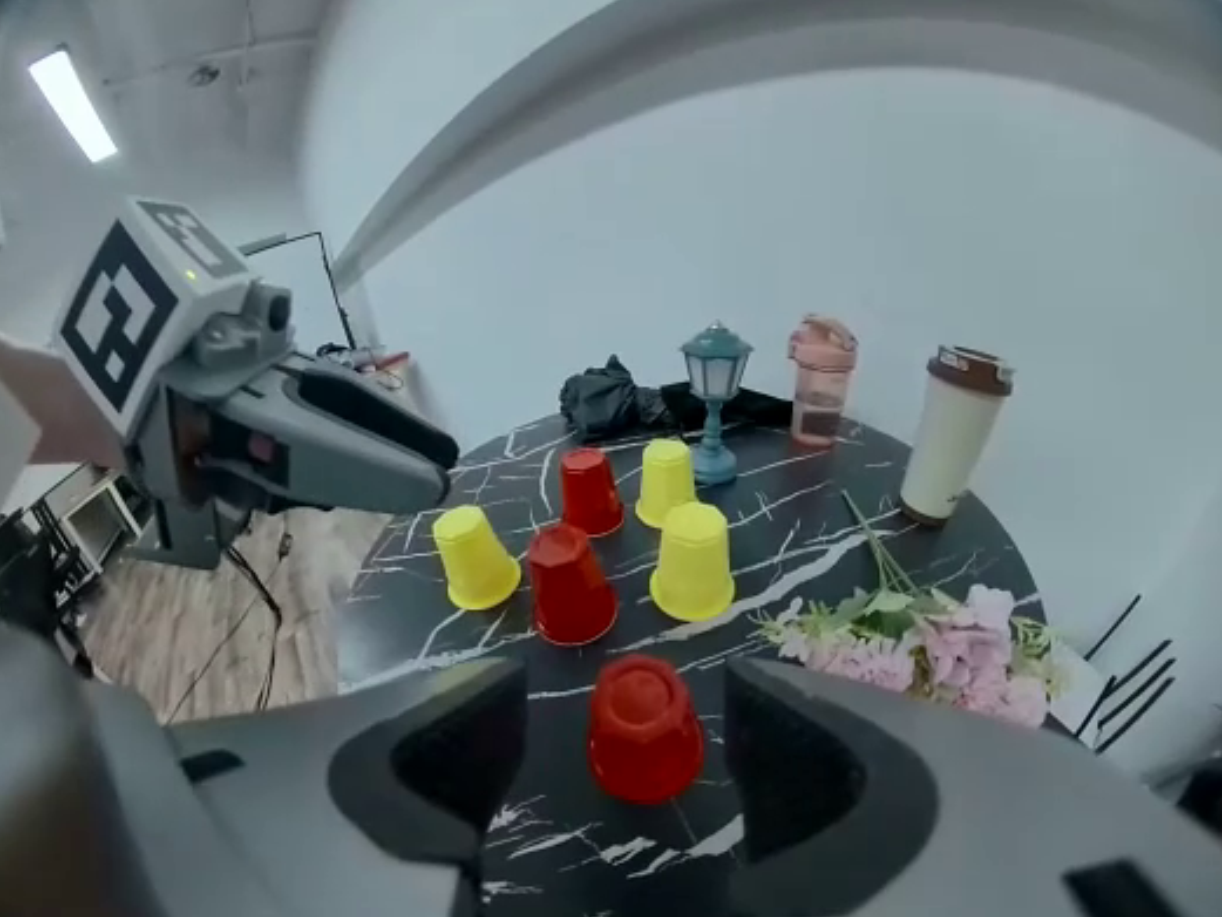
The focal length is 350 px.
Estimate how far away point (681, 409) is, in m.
0.567
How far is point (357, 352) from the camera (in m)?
1.632
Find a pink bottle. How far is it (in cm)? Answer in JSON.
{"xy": [824, 383], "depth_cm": 44.9}
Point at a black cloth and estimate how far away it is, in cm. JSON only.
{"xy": [613, 392], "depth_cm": 58.5}
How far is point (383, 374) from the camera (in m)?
1.731
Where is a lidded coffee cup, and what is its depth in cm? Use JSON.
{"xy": [951, 437], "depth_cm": 27.9}
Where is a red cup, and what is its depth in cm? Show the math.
Position in the image: (571, 582)
Edge pixels: (533, 591), (607, 576)
Apparent size = √((607 - 533)² + (591 - 576)²) = 76 px
Real size ≈ 5.6 cm
Distance from the camera = focal length × real size / apparent size = 350 × 5.6 / 76 = 25.8 cm
